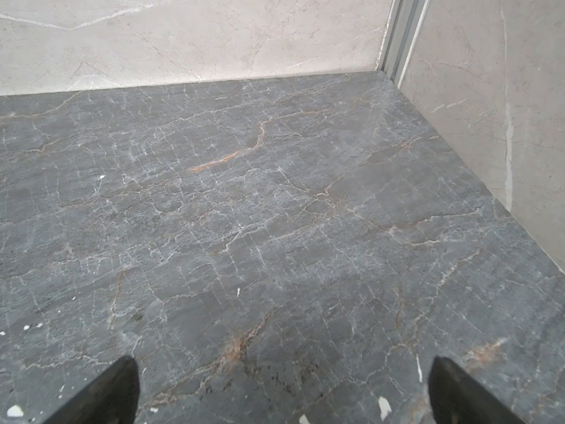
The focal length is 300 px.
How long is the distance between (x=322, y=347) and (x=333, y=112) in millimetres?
269

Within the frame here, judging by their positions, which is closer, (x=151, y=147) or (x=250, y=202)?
(x=250, y=202)

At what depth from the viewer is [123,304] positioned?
0.212 meters

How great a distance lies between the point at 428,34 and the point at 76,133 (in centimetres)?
46.8

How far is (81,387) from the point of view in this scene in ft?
0.593

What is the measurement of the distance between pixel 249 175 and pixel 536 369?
0.848ft

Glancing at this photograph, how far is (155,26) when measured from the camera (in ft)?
1.237

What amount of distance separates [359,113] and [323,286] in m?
0.234

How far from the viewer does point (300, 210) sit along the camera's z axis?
0.892ft

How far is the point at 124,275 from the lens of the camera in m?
0.226

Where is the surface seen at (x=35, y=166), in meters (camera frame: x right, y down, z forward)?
(-0.239, -0.042, 0.291)

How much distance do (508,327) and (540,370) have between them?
0.027 meters

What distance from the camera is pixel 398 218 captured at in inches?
10.67

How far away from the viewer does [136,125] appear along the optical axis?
337 mm

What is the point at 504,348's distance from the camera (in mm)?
204

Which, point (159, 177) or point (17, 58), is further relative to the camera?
point (17, 58)

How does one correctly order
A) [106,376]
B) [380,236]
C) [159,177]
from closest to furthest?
[106,376] → [380,236] → [159,177]

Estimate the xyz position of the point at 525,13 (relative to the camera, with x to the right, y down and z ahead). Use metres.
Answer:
(0.247, -0.189, 0.290)

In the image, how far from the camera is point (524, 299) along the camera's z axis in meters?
0.227

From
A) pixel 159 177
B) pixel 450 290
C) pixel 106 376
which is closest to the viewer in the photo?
pixel 106 376

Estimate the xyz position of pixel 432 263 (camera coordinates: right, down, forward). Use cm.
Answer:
(12.2, 3.9, 24.3)

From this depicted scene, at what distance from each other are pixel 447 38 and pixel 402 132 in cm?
15.1

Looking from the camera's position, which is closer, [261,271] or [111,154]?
[261,271]
